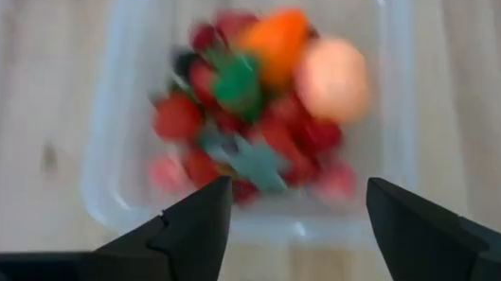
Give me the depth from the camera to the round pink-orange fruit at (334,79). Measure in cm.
16.9 centimetres
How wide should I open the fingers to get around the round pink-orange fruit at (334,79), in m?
0.045 metres
